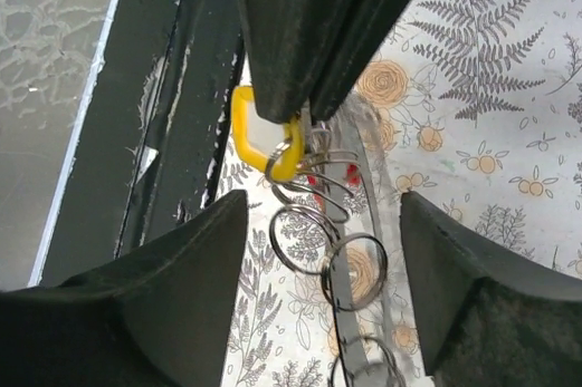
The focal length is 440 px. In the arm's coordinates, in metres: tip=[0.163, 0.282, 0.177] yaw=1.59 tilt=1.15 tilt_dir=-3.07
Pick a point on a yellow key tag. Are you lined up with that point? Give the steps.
Yellow key tag: at (257, 136)
Going straight down, the gripper lands at: (322, 202)
Error right in the image ≈ -0.009 m
Error up in the image ≈ 0.009 m
Image right, in the arm's axes = (cos(yaw), sin(yaw)) = (cos(1.59), sin(1.59)) = (-0.019, 1.000)
Image up, in the arm's axes = (-sin(yaw), cos(yaw)) = (-1.000, -0.019)
Move = error right * image right + error up * image up = -0.009 * (-0.019, 1.000) + 0.009 * (-1.000, -0.019) = (-0.009, -0.009) m
Target = tip + move = (0.163, 0.282) + (-0.009, -0.009) = (0.154, 0.273) m
Length of the move = sqrt((-0.009)^2 + (-0.009)^2) = 0.013 m
Lined up (within 0.02 m)? 0.013 < 0.02, so yes
